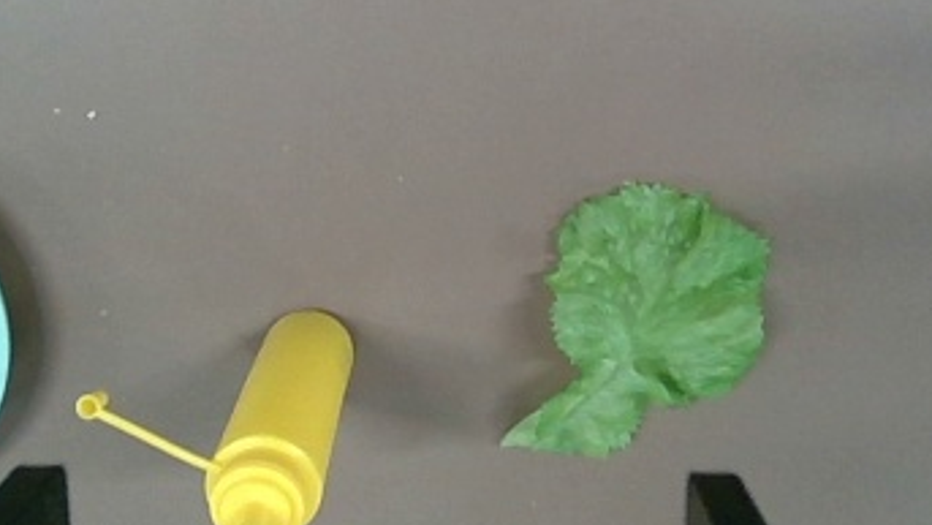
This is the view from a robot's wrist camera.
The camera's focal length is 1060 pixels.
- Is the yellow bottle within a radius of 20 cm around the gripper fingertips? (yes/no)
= no
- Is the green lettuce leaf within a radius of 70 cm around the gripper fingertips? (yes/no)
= yes
